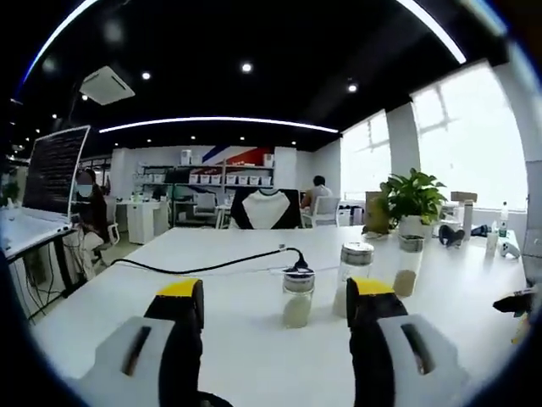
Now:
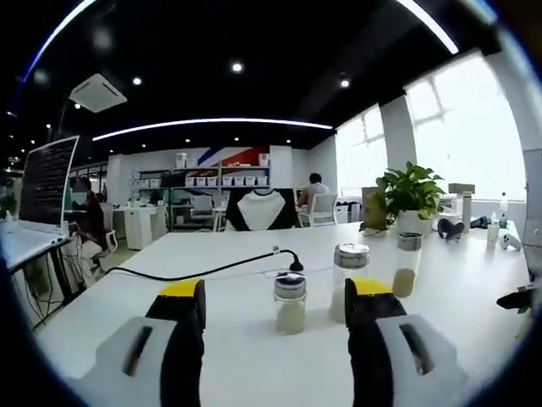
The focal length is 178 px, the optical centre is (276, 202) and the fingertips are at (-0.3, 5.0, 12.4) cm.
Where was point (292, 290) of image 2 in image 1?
[300, 283]
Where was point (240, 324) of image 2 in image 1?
[245, 318]
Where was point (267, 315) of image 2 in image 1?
[271, 310]
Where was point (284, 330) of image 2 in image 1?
[290, 323]
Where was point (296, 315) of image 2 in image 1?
[302, 310]
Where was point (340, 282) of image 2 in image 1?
[345, 280]
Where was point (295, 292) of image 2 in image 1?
[304, 285]
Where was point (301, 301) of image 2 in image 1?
[308, 295]
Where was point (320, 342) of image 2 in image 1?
[323, 336]
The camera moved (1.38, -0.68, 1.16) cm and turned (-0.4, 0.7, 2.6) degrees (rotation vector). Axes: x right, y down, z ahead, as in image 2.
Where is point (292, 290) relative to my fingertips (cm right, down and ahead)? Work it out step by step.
In image 1: (300, 283)
Lens distortion: small
With the camera's turn undone = (300, 283) rotated by (0.4, -0.7, -2.6) degrees = (301, 280)
Shift in y = 280 − 290 = -10 px
Pixels from centre = 280 − 202 = 78 px
Depth = (focal length × move down − pixels from centre × move ahead) ÷ shift = (178 × (-0.68) − 78 × 1.16) ÷ (-10) = (-121.04 − 90.48) ÷ (-10) = -211.52 ÷ (-10) = 21.2 cm
Right of the camera ≈ 2.0 cm
Down from the camera ≈ 11.4 cm
From the fingertips = (right, down, depth) − fingertips = (2.0, 11.4, 21.2) − (-0.3, 5.0, 12.4) = (2.3, 6.4, 8.8) cm
Is that point where the fingertips would close? no
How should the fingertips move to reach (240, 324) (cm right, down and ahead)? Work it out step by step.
In image 1: (245, 318)
Lens distortion: too large to triangulate
Estimated depth ≈ 23.0 cm
Right of the camera ≈ -5.8 cm
Down from the camera ≈ 19.3 cm
From the fingertips = (right, down, depth) − fingertips = (-5.8, 19.3, 23.0) − (-0.3, 5.0, 12.4) = (-5.5, 14.3, 10.6) cm
Is that point where the fingertips would close? no
